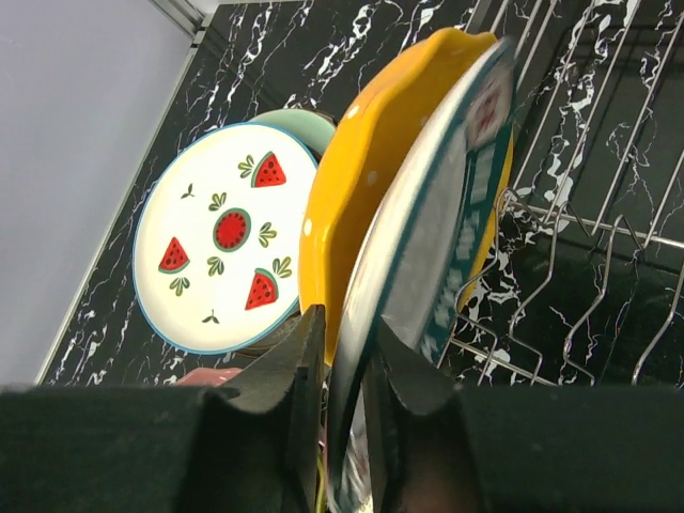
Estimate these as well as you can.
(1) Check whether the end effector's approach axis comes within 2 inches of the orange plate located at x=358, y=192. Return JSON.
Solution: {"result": true}
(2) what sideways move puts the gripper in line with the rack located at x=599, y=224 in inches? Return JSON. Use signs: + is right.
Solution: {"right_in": 6.5}
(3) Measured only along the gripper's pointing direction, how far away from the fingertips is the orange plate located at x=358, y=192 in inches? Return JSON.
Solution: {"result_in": 1.4}
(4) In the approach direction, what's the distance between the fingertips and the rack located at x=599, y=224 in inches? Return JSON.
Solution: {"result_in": 4.2}
